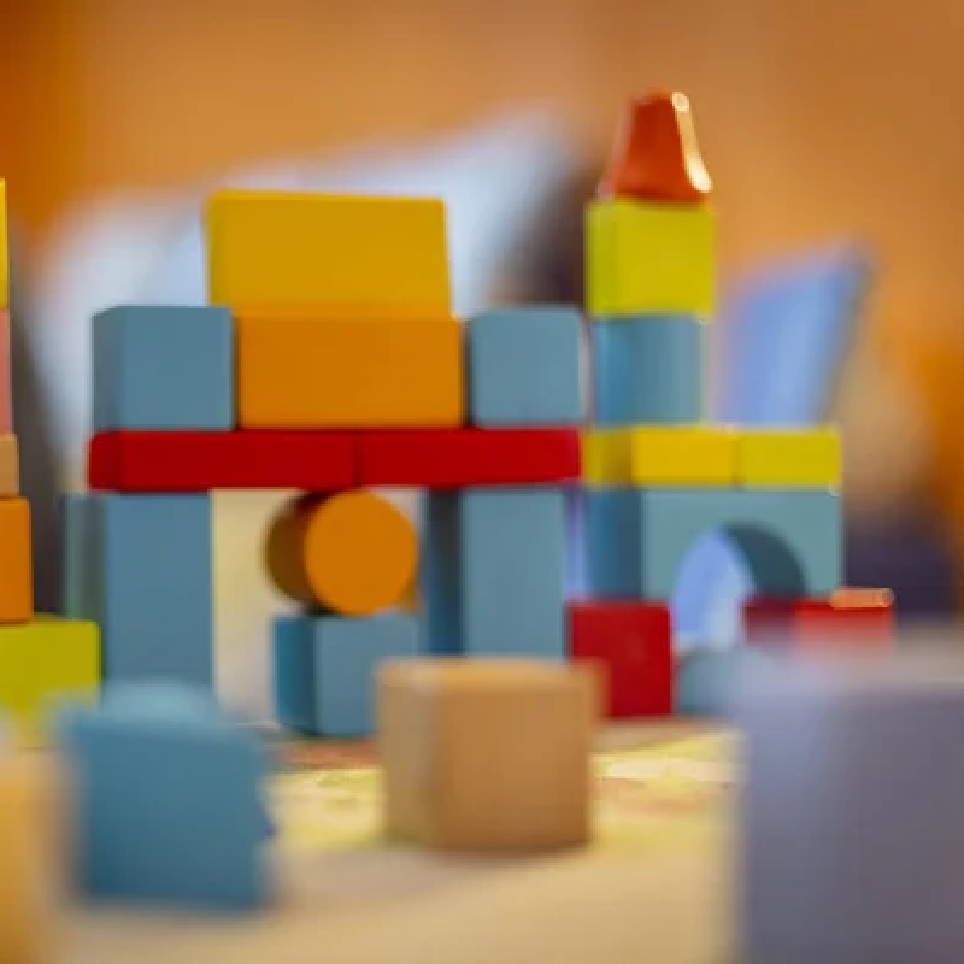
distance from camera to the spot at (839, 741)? 36.5 centimetres
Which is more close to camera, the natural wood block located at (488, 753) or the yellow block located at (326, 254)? the natural wood block
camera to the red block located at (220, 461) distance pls 54.5 centimetres
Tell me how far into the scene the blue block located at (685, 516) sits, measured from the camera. 58.5 centimetres
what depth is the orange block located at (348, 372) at 55.7 centimetres
